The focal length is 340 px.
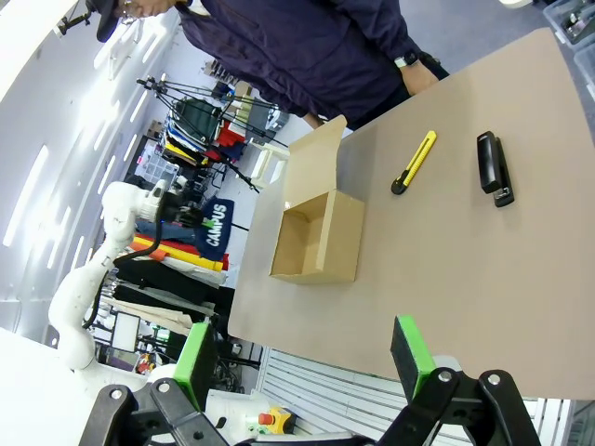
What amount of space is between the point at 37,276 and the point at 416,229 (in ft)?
16.82

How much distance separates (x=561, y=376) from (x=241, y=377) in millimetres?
3232

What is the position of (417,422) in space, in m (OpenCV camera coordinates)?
(0.033, 0.053, 0.078)

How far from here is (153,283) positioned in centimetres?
208.4

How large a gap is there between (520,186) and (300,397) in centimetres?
82.8

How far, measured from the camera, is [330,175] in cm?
73.8

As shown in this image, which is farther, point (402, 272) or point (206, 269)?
point (206, 269)

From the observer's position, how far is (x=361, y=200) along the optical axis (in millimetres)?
763

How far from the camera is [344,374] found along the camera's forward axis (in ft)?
2.65

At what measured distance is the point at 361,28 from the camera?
67.8cm

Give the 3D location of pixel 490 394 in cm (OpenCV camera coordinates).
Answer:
(5.8, 4.9, 8.2)

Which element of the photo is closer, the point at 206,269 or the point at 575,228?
the point at 575,228

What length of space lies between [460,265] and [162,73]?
6.57 meters

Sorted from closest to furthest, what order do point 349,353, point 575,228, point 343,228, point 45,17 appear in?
point 575,228
point 349,353
point 343,228
point 45,17

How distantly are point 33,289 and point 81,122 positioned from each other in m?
2.46

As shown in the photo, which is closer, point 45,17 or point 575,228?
point 575,228

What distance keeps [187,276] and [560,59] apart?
2242mm

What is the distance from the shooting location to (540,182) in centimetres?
39.0

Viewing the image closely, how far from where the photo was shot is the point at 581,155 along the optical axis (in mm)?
336

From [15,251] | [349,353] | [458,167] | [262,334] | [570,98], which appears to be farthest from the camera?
[15,251]

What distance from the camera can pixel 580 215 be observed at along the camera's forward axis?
12.74 inches

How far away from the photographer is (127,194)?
2.993ft

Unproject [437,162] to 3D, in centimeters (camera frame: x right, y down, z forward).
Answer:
(26.1, -13.0, 58.7)
